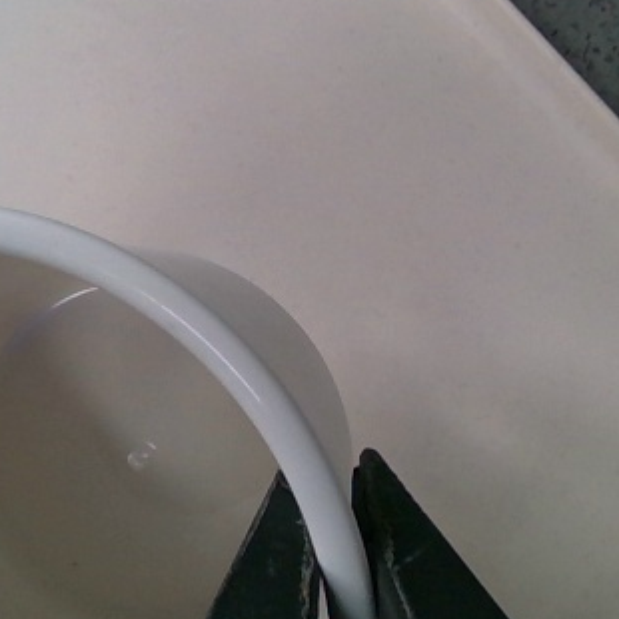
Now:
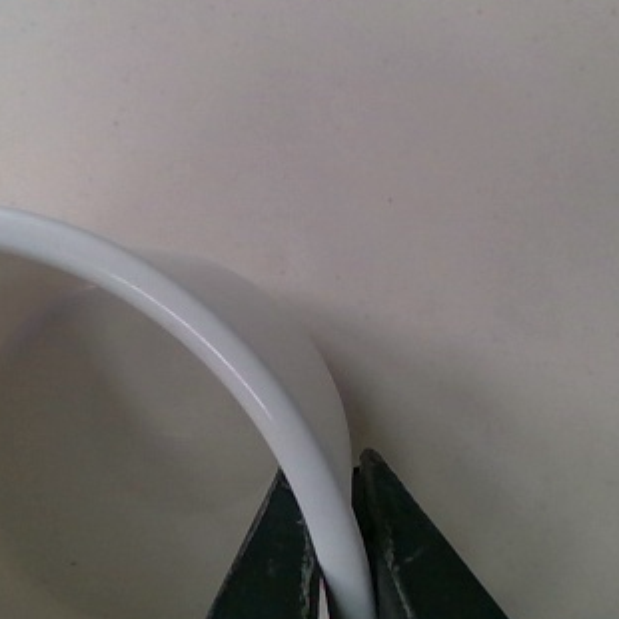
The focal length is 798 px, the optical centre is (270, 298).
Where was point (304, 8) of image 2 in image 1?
[204, 76]
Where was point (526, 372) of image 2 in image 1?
[401, 338]
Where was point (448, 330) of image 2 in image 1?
[337, 311]
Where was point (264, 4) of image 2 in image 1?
[173, 75]
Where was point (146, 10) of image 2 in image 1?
[83, 87]
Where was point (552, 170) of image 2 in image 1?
[405, 181]
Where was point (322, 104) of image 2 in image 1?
[224, 147]
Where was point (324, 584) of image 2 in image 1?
on the gripper
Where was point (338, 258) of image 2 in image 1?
[246, 263]
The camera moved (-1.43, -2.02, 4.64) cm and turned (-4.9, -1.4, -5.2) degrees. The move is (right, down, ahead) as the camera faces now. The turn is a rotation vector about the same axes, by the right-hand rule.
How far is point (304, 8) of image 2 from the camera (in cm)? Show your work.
Match in image 1: (204, 76)
Lens distortion: small
With the camera's turn undone = (204, 76) rotated by (4.9, 1.4, 5.2) degrees = (246, -3)
Parallax in x = 246 - 304 = -58 px
Pixels from centre = 246 - 270 = -24 px
Depth = (focal length × move right - pixels from centre × move ahead) / parallax = (798 × (-1.43) - (-24) × 4.64) / (-58) = (-1141.14 - (-111.36)) / (-58) = -1029.78 / (-58) = 17.8 cm
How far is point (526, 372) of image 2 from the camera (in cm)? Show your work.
Match in image 1: (401, 338)
Lens distortion: small
With the camera's turn undone = (401, 338) rotated by (4.9, 1.4, 5.2) degrees = (420, 282)
Parallax in x = 420 - 526 = -106 px
Pixels from centre = 420 - 270 = 150 px
Depth = (focal length × move right - pixels from centre × move ahead) / parallax = (798 × (-1.43) - 150 × 4.64) / (-106) = (-1141.14 - 696) / (-106) = -1837.14 / (-106) = 17.3 cm
